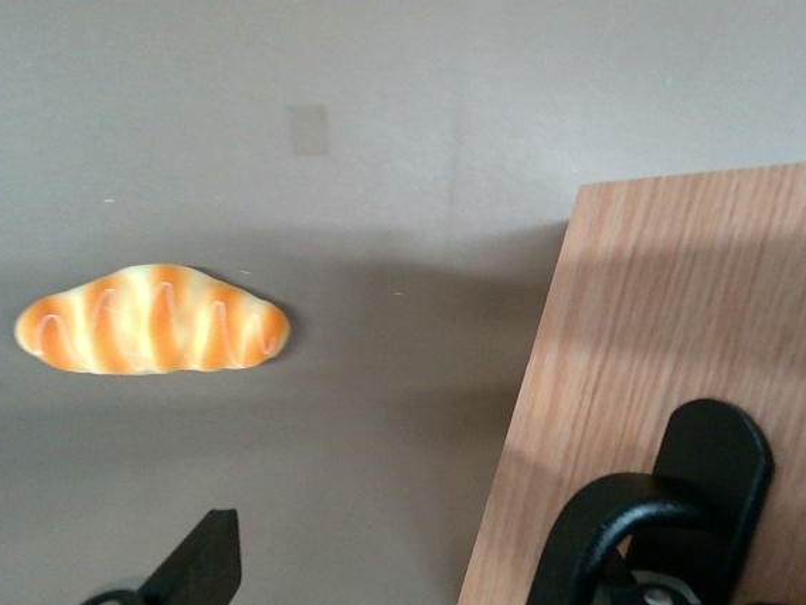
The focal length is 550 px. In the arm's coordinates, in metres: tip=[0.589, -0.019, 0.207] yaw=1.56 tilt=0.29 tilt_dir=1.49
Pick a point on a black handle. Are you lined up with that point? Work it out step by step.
Black handle: pixel (694, 498)
Going straight down, the gripper lands at: (326, 341)
Gap right in the image ≈ 0.061 m
Gap up in the image ≈ 0.014 m (measured in the arm's xy plane; from this camera angle, the point appears below the landing spot)
Image right, in the arm's axes = (cos(yaw), sin(yaw)) = (cos(1.56), sin(1.56)) = (0.011, 1.000)
Image up, in the arm's axes = (-sin(yaw), cos(yaw)) = (-1.000, 0.011)
Move = gap right · image right + gap up · image up = 0.061 · (0.011, 1.000) + 0.014 · (-1.000, 0.011) = (-0.013, 0.061) m
Target = tip + move = (0.589, -0.019) + (-0.013, 0.061) = (0.576, 0.042) m
Distance to move = √((-0.013)² + 0.061²) = 0.062 m
Lined up (within 0.02 m)? 0.062 ≥ 0.02, so no
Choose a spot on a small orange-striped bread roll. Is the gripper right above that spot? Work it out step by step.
Small orange-striped bread roll: pixel (153, 320)
Going straight down, the gripper lands at: (326, 341)
Gap right in the image ≈ -0.092 m
Gap up in the image ≈ 0.026 m
Image right, in the arm's axes = (cos(yaw), sin(yaw)) = (cos(1.56), sin(1.56)) = (0.011, 1.000)
Image up, in the arm's axes = (-sin(yaw), cos(yaw)) = (-1.000, 0.011)
Move = gap right · image right + gap up · image up = -0.092 · (0.011, 1.000) + 0.026 · (-1.000, 0.011) = (-0.027, -0.092) m
Target = tip + move = (0.589, -0.019) + (-0.027, -0.092) = (0.562, -0.111) m
Distance to move = √((-0.027)² + (-0.092)²) = 0.096 m
Lined up (within 0.02 m)? 0.096 ≥ 0.02, so no
